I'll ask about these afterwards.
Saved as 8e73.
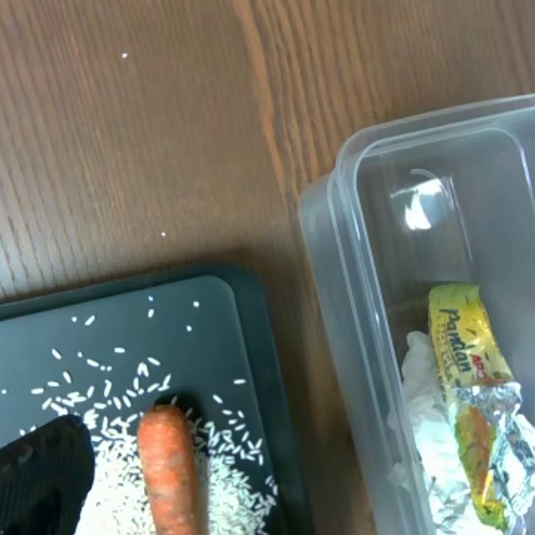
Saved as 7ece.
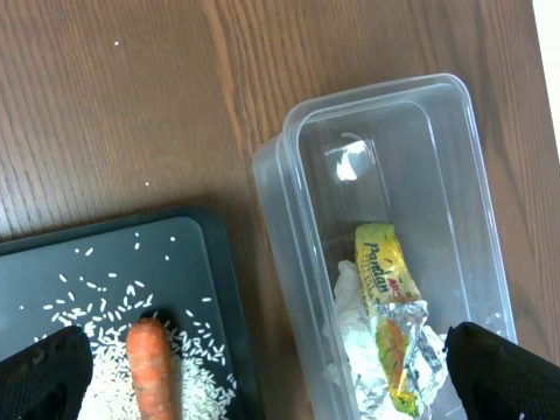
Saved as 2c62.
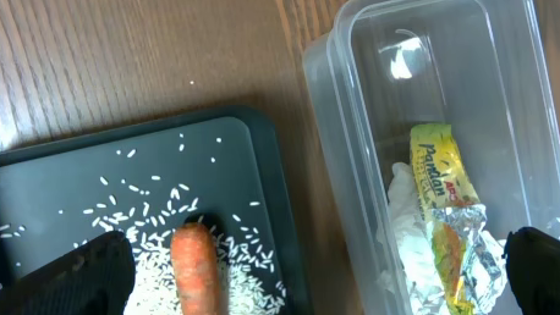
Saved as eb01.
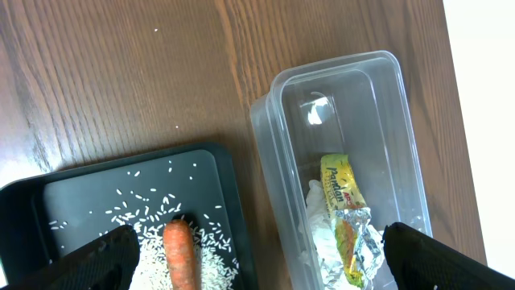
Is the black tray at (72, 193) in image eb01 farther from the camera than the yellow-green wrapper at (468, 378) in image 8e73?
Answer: No
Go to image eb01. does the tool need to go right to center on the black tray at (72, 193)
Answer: No
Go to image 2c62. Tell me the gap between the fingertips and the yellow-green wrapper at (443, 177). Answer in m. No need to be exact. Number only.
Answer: 0.24
